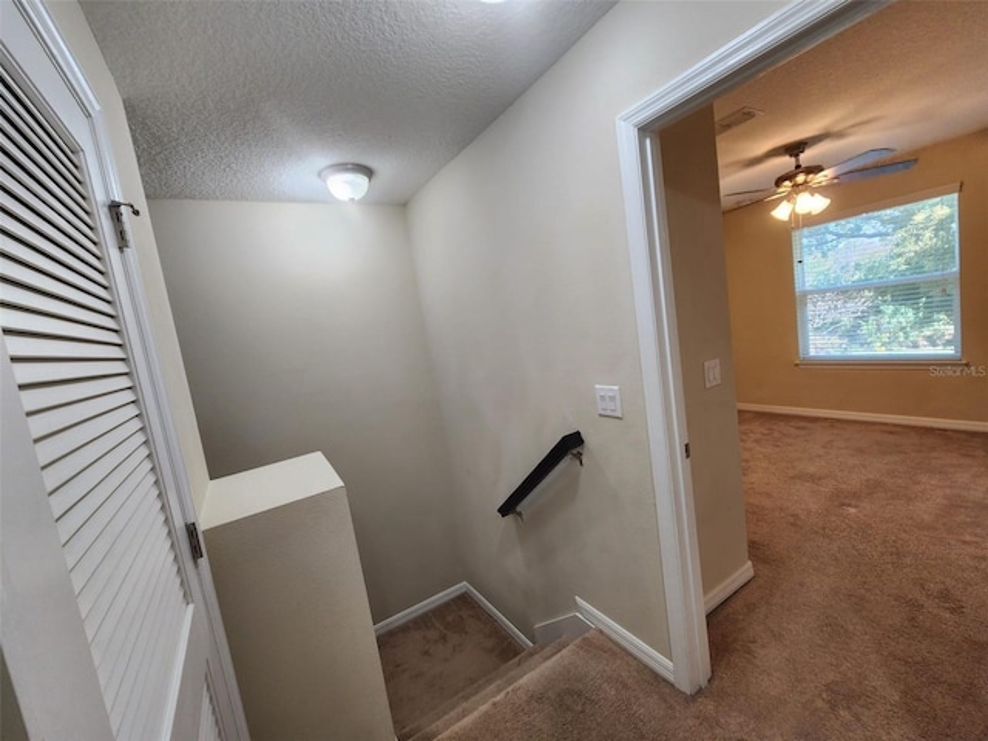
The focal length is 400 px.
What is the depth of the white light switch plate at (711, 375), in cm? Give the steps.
Opposite edges: (711, 359), (713, 387)
Physical size ~ 12.7 cm
Size in pixels = sqrt((713 - 711)**2 + (387 - 359)**2) = 28 px
Distance from the camera = focal length * physical size / size in pixels = 400 * 12.7 / 28 = 181.4 cm
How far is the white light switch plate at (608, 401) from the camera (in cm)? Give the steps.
Opposite edges: (608, 385), (608, 417)
Physical size ~ 12.3 cm
Size in pixels = 417 - 385 = 32 px
Distance from the camera = focal length * physical size / size in pixels = 400 * 12.3 / 32 = 153.8 cm
